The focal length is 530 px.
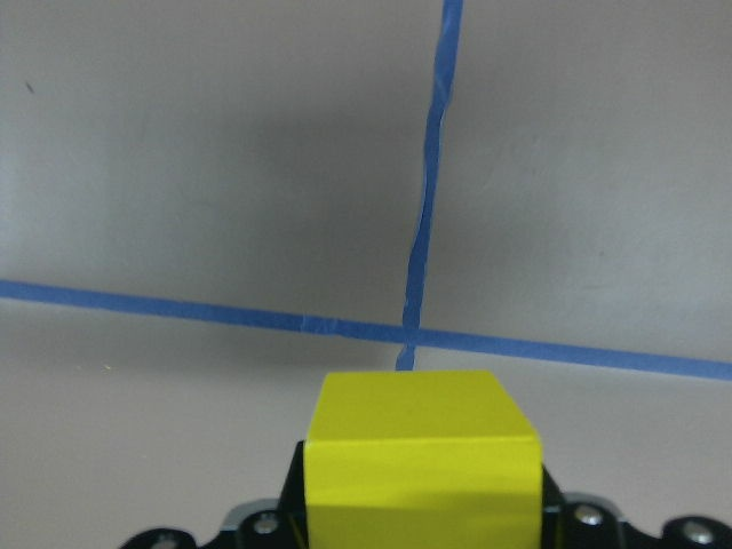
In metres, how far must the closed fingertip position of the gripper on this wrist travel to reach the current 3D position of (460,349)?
0.147

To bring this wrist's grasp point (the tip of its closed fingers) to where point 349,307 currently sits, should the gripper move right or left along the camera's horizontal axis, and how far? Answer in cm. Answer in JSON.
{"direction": "left", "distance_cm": 2.4}

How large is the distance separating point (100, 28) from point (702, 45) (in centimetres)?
32.8

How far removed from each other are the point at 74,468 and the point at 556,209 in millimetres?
322

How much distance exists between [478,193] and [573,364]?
112 millimetres

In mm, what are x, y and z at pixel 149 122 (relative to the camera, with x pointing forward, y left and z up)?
(297, 124, 85)

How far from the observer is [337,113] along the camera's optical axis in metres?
0.294

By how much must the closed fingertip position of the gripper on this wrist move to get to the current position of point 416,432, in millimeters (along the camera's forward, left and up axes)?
(-39, 1, 22)

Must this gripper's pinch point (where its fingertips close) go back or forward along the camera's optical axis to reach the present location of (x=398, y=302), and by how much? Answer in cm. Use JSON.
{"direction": "forward", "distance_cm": 14.2}

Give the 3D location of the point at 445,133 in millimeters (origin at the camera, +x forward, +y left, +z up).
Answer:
(293, -41, 78)

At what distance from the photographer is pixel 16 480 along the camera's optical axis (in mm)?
318

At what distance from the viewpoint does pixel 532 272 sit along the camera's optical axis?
30.1cm

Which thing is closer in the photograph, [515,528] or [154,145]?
[515,528]

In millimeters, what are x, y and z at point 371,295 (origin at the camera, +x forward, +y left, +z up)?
(303, 0, -13)

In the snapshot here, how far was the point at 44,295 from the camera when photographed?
306 millimetres

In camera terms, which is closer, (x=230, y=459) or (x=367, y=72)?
(x=367, y=72)

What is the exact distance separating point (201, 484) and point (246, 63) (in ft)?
0.809

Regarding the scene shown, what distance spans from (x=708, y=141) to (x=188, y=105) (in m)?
0.287

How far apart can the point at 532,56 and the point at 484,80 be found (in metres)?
0.028

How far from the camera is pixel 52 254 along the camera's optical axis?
305 millimetres

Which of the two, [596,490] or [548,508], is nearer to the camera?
[548,508]

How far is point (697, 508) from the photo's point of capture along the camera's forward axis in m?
0.309

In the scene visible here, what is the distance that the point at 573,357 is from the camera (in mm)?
304

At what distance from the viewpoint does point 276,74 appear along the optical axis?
292mm

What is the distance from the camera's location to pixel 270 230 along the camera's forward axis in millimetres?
302
